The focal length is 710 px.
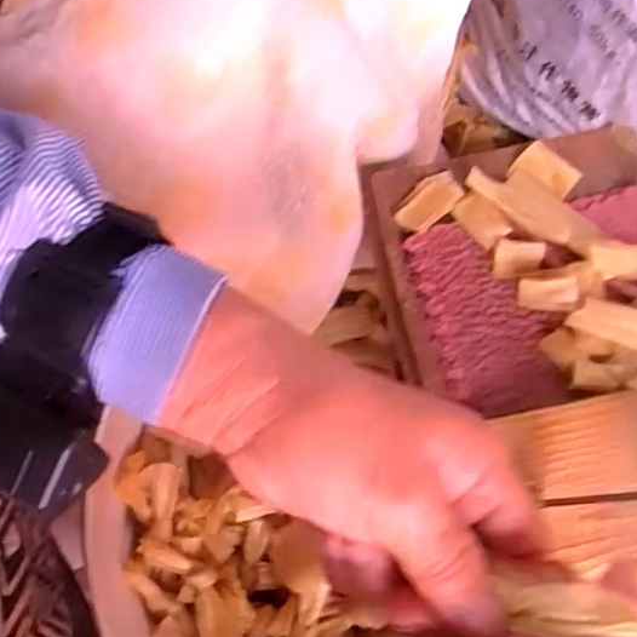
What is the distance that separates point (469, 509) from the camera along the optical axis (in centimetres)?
24.1

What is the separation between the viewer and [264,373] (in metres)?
0.225

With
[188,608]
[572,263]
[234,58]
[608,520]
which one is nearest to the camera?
[234,58]

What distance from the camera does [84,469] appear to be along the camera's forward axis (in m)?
0.248

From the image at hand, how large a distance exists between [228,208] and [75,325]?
0.132 metres

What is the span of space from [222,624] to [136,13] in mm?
318

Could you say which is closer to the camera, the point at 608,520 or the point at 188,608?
the point at 608,520

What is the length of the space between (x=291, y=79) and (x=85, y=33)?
0.090m

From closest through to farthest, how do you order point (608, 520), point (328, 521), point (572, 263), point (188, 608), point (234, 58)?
point (328, 521) → point (234, 58) → point (608, 520) → point (572, 263) → point (188, 608)

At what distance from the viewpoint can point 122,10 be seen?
0.949 feet

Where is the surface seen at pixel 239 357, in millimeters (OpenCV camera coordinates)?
(-26, 13, 228)

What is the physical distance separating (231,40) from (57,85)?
7.8 cm

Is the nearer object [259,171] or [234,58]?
[234,58]

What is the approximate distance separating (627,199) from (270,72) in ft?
0.693

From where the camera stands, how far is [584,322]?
0.359 metres

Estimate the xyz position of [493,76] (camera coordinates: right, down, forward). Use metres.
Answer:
(0.162, -0.224, 0.651)

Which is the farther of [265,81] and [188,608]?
[188,608]

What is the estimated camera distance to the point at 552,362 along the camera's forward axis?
361mm

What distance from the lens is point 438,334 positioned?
0.363 meters

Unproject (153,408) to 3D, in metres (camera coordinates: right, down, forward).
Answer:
(-0.058, 0.031, 0.247)

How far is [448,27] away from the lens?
415 mm

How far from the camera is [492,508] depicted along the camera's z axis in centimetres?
24.0

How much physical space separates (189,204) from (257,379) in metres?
0.144
